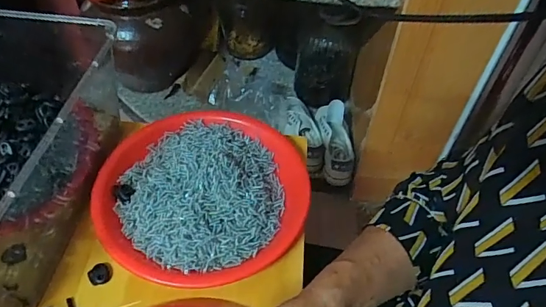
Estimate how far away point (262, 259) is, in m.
0.457
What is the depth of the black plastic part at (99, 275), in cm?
42.4
